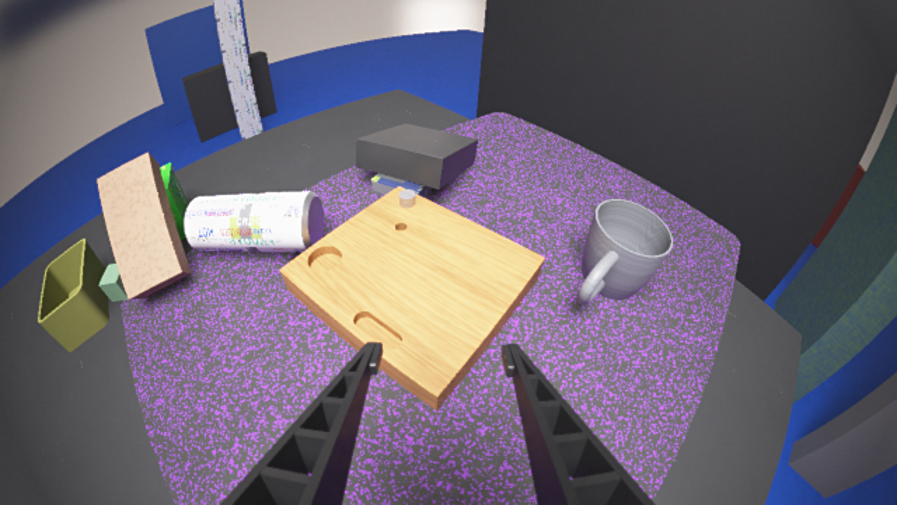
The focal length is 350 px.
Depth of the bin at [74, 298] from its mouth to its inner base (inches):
2
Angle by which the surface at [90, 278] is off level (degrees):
90
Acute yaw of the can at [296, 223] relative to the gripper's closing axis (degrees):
2
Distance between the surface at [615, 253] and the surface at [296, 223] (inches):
10
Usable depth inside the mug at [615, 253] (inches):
2
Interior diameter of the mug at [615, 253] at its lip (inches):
3
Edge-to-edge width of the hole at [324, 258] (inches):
1
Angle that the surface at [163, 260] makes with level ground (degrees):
45
